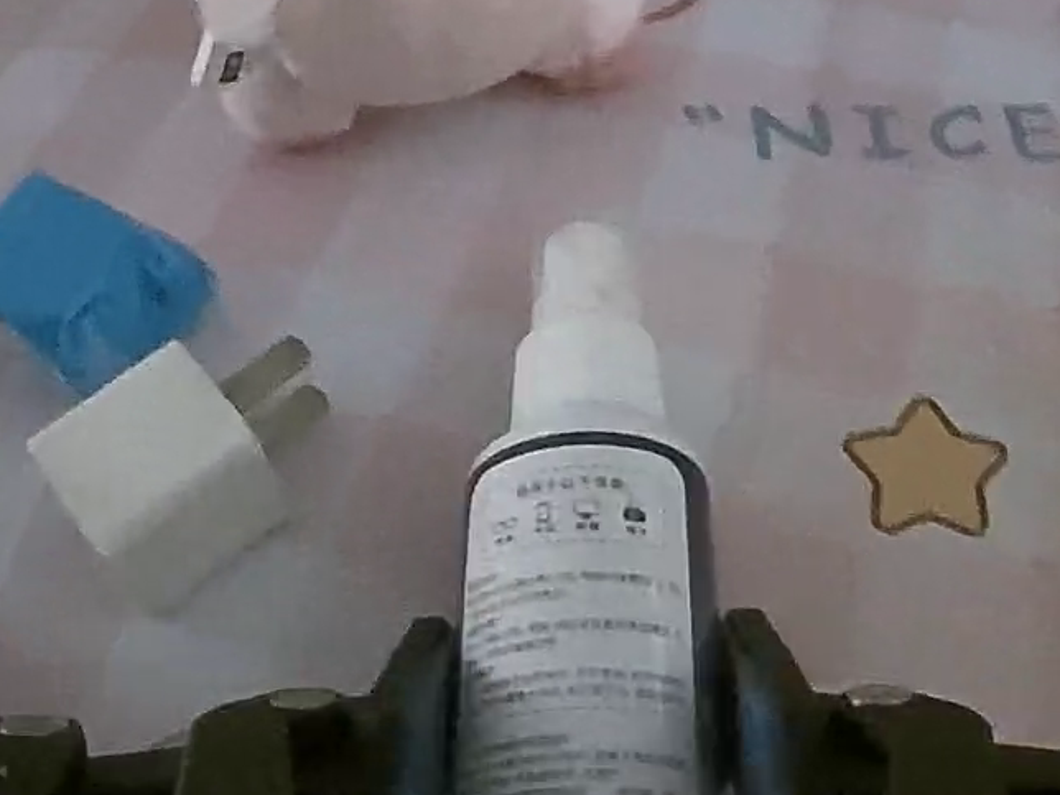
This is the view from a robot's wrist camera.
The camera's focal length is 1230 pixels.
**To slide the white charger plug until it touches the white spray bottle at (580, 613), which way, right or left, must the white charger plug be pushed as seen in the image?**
right

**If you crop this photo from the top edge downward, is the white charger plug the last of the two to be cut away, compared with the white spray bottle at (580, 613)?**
no

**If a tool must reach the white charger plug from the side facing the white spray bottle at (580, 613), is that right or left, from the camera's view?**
right

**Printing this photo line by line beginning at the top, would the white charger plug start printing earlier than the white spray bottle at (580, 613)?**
yes

